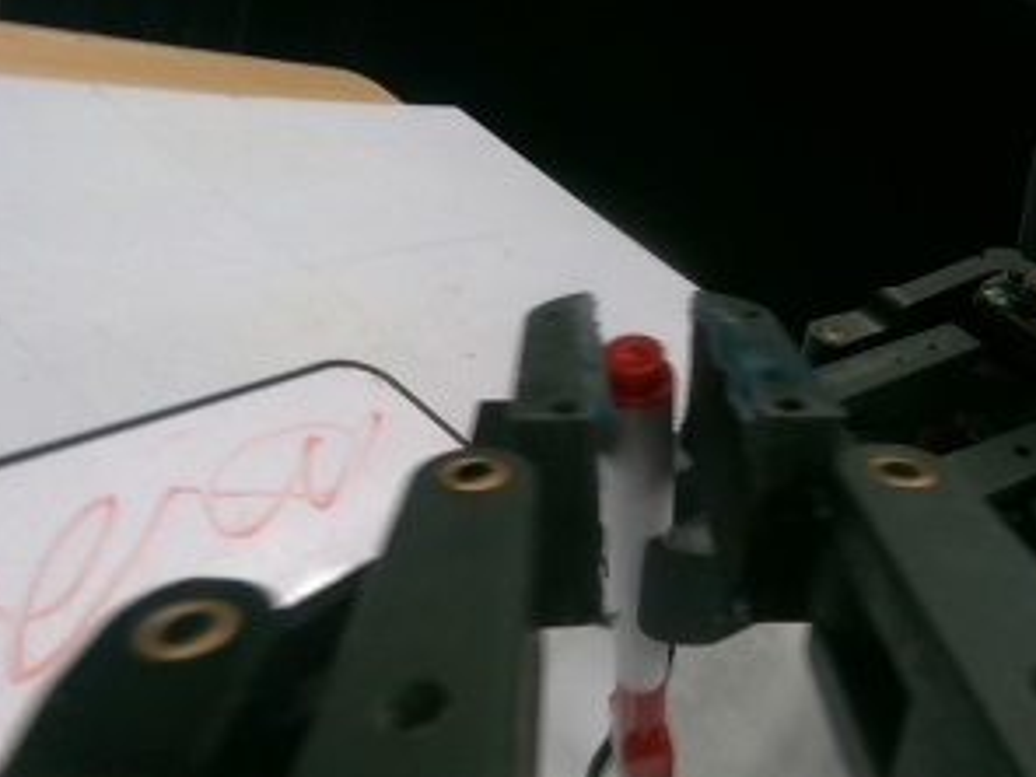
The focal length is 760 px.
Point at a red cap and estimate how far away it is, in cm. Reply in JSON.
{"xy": [642, 376], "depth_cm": 10.0}
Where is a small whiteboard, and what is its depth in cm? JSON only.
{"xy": [243, 488], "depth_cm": 21.7}
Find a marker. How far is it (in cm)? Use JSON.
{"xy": [635, 474], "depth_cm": 10.6}
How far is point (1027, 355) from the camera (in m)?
0.153
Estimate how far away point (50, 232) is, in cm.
26.5
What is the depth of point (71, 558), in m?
0.177
